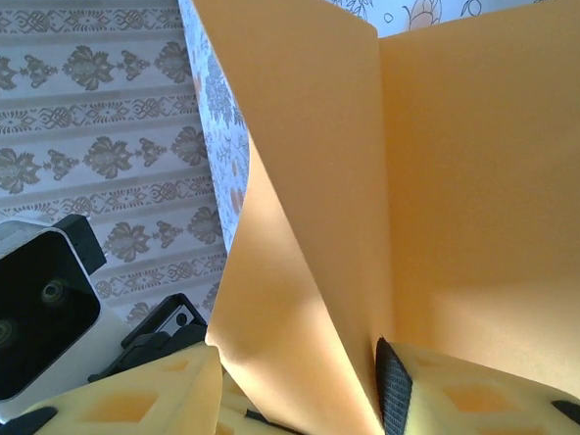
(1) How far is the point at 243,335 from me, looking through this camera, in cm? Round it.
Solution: 10 centimeters.
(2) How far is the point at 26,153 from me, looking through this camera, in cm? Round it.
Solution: 58 centimeters.
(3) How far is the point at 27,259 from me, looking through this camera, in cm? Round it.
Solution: 12 centimeters.
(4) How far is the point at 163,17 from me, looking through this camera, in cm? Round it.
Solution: 63 centimeters.
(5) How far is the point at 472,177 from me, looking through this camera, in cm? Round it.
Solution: 12 centimeters.
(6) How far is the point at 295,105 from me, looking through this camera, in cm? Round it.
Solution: 8 centimeters.
